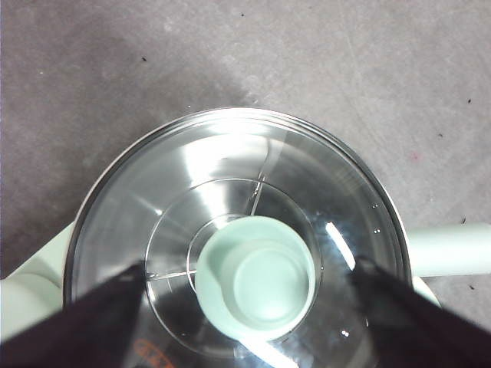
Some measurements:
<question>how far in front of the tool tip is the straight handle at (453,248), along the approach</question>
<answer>approx. 7.2 centimeters</answer>
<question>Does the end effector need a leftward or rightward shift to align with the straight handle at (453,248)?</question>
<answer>right</answer>
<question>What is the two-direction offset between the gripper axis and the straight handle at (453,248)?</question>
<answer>right by 11.6 centimeters / down by 3.5 centimeters</answer>
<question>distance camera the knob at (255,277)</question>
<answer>approx. 11.7 centimeters</answer>
